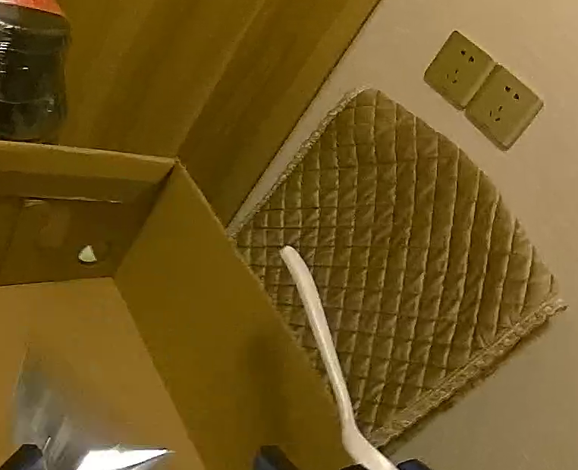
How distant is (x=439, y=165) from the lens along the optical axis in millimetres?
735

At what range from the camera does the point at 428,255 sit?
2.382ft

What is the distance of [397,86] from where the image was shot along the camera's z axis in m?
0.834

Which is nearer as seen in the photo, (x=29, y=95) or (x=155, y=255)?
(x=29, y=95)

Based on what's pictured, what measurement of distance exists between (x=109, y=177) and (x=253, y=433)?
20.0 centimetres

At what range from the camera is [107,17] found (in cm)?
60.9

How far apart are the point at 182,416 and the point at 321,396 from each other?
0.457ft

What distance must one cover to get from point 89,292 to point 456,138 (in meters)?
0.552

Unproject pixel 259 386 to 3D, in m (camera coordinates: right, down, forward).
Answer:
(-0.018, 0.095, 0.348)

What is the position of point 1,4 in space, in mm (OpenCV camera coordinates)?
(-200, -181, 360)

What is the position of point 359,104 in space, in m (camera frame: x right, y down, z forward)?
(0.106, -0.189, 0.809)

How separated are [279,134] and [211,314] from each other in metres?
0.616

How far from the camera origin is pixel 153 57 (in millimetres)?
694

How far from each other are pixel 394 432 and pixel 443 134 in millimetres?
410

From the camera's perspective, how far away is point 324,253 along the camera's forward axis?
2.688 feet

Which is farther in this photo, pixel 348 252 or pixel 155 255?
pixel 348 252

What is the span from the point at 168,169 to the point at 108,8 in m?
0.314

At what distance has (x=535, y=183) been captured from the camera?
69.7 cm

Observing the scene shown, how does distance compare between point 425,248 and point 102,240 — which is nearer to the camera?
point 102,240

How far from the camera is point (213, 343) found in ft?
1.253

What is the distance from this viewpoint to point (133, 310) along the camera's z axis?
450 millimetres

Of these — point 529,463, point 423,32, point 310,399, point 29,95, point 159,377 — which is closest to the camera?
point 310,399

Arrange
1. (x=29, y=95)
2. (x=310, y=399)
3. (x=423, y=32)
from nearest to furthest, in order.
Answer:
(x=310, y=399) → (x=29, y=95) → (x=423, y=32)
